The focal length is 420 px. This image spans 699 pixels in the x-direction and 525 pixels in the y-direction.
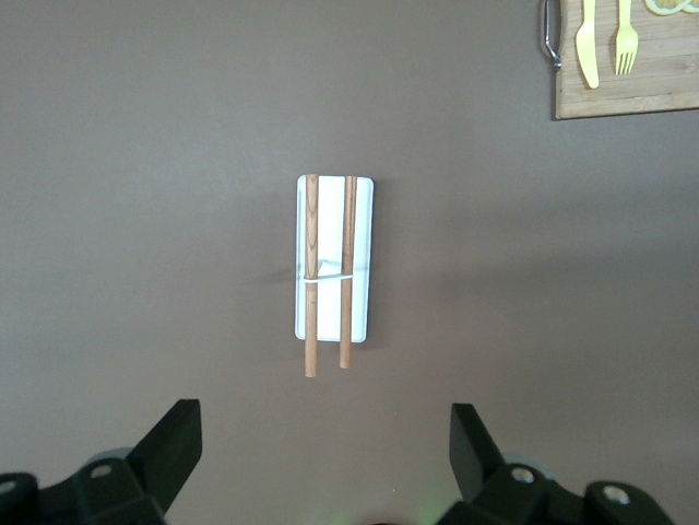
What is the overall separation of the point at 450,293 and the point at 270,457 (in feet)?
1.29

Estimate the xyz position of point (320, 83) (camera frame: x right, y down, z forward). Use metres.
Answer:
(-0.044, -0.249, 0.573)

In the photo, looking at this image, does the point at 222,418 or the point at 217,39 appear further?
the point at 222,418

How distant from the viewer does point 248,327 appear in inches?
25.35

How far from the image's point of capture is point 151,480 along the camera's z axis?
0.378 ft

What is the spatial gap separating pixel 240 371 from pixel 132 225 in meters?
0.27

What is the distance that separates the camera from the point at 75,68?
581 millimetres

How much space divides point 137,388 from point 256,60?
1.734 feet

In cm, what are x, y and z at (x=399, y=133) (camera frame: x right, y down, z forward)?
(6.4, -18.3, 58.1)

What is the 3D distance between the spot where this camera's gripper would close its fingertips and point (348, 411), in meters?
0.53

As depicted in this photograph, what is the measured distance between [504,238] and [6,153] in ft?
2.38

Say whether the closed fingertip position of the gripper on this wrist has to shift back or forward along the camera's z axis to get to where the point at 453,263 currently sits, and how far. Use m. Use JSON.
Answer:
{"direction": "forward", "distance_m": 0.448}

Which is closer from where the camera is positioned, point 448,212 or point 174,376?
point 448,212

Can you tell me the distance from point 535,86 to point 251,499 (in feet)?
2.51

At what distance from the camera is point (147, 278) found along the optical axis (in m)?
0.63

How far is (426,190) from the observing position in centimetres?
59.4

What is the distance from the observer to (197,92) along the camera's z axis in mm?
581

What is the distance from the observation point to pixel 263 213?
24.02 inches

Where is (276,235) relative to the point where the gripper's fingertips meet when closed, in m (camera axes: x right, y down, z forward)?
(-0.100, -0.108, 0.451)

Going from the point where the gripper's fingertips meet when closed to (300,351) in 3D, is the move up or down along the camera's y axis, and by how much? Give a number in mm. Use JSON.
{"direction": "down", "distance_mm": 67}

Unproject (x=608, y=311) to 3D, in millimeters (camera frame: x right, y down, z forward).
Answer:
(375, 64, 616)

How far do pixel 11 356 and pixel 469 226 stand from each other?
738mm

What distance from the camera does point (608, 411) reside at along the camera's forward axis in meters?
0.65

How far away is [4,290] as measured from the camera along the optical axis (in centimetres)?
64.7

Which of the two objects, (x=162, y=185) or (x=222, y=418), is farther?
(x=222, y=418)
